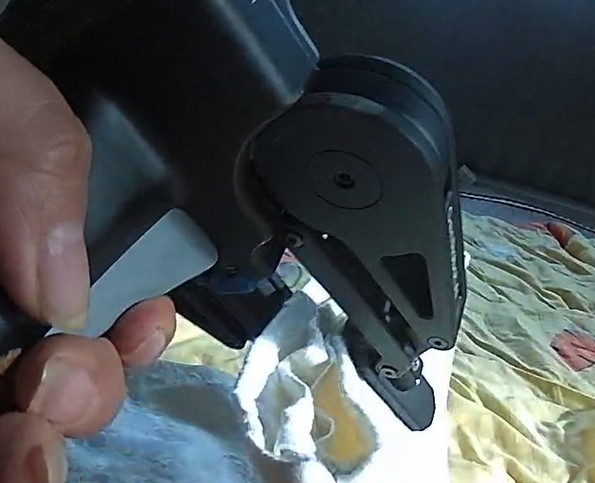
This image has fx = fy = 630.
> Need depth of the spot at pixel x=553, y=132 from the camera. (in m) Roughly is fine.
It's 1.44 m away.
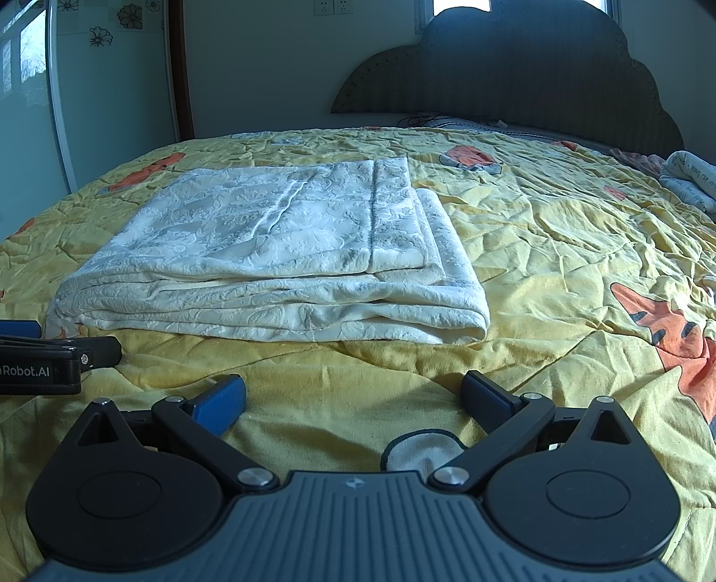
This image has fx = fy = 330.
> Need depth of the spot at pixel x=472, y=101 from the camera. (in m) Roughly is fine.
It's 1.21 m away.
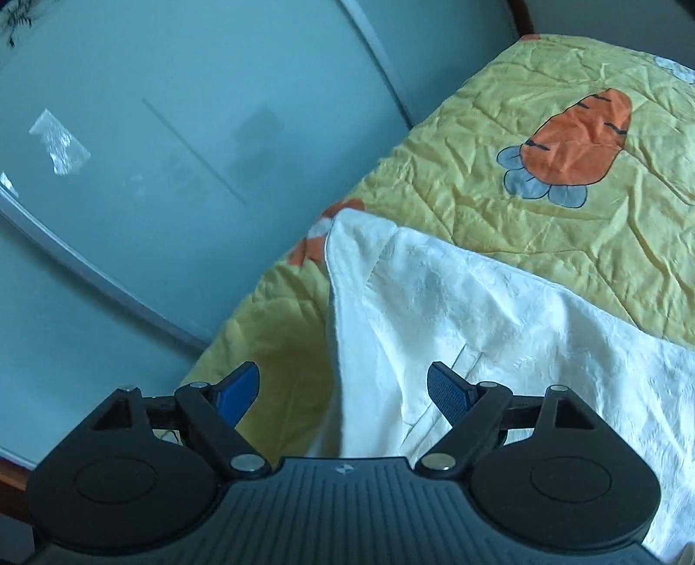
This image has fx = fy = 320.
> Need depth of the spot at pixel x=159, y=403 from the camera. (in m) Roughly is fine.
It's 0.08 m away.
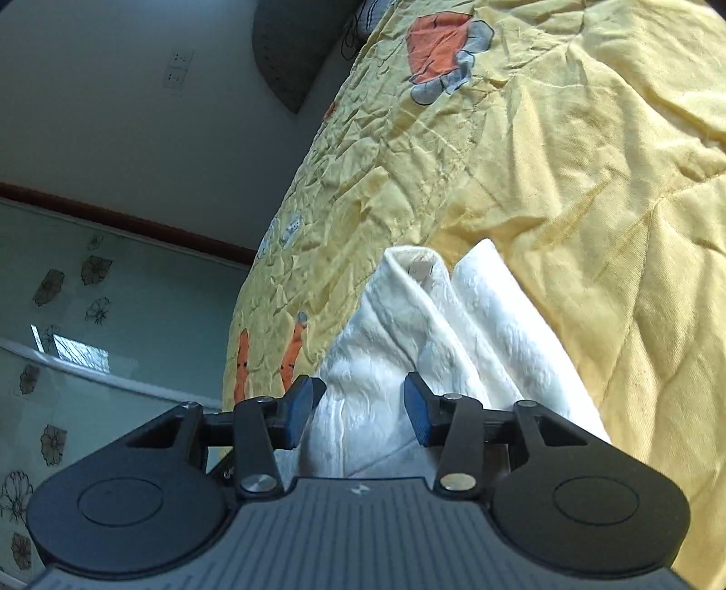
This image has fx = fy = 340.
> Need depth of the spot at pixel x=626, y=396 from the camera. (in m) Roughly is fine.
It's 0.08 m away.
